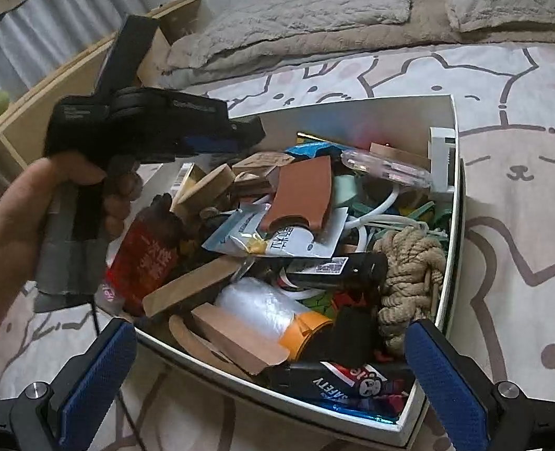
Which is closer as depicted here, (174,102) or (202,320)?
(174,102)

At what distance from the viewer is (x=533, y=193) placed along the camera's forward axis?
0.256m

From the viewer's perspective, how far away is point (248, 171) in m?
0.324

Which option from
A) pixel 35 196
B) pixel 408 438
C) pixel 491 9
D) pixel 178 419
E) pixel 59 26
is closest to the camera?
pixel 408 438

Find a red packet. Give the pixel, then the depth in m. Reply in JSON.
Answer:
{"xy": [144, 257], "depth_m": 0.250}

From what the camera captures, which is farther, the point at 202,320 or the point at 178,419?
the point at 178,419

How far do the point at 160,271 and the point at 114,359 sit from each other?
16.2 cm

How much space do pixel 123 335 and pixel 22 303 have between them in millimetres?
595

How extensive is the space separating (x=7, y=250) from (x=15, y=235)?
1.2cm

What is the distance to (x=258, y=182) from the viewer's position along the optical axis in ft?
0.989

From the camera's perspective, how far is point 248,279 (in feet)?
0.736

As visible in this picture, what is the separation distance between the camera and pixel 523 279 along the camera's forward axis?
0.209 m

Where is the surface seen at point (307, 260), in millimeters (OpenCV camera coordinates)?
(19, 23, 209)

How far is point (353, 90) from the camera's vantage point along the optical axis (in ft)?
1.811

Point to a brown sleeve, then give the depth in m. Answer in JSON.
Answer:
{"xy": [301, 194], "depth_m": 0.239}

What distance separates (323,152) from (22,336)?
56.2 centimetres

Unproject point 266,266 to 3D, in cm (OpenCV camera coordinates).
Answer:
(-0.8, 2.9, 22.6)

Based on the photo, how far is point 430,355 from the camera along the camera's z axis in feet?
0.291

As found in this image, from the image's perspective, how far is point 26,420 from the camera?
4.9cm

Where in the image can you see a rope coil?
(408, 272)
